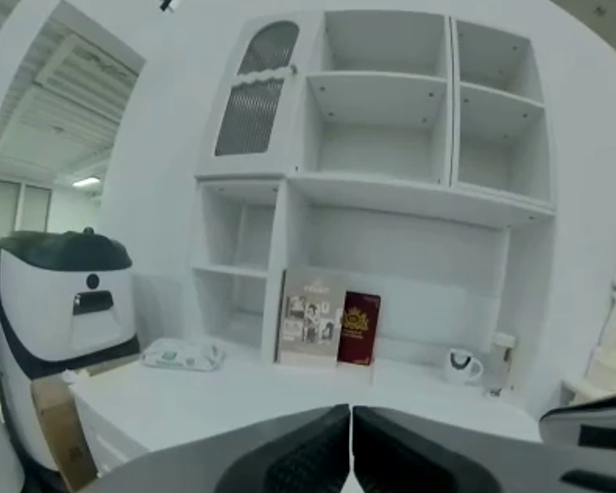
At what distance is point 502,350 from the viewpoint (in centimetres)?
48.9

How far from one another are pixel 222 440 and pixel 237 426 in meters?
0.383

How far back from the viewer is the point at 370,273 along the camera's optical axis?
777 millimetres

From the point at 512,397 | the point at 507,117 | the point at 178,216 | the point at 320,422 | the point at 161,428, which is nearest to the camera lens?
the point at 320,422

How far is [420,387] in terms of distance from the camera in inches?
19.93

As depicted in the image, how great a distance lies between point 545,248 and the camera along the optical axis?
42.6cm

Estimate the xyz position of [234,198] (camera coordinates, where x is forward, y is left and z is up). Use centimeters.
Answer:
(87.8, 26.9, 17.7)

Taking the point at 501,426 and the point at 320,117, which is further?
the point at 320,117

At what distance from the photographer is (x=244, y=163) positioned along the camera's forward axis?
25.99 inches

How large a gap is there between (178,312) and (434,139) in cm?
125.3

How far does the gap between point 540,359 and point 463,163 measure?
67.0cm

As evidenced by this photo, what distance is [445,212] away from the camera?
652mm

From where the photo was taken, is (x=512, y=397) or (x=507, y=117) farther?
(x=507, y=117)

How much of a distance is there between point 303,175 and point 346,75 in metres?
0.330

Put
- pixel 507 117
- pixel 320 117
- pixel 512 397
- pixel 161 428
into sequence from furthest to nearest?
pixel 320 117, pixel 507 117, pixel 512 397, pixel 161 428

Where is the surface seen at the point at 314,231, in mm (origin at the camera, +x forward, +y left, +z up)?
(855, -21, 54)

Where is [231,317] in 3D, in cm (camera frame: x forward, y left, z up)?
(90.6, 31.0, -27.3)

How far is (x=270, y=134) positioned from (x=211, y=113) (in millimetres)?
262

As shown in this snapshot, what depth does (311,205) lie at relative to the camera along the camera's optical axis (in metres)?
0.844

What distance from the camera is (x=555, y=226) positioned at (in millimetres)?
396

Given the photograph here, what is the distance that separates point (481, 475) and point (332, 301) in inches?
24.46

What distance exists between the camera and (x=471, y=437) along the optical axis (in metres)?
0.051
